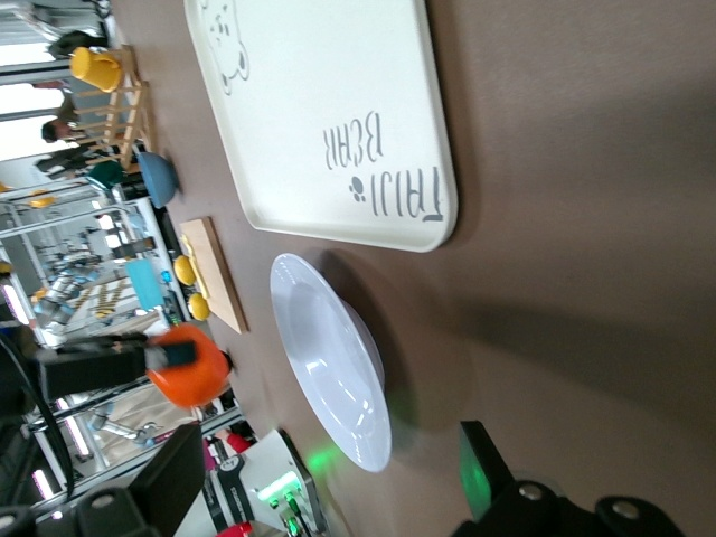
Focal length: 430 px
**Question:** Tell me the sideways offset of the plate near x=329, y=346 relative to the end effector.
**Answer:** Left: 2.0 cm

**Question:** How far should I advance the hand so its fingertips are level with the plate near x=329, y=346?
A) 51.4 cm B) 29.3 cm
**Answer:** B) 29.3 cm

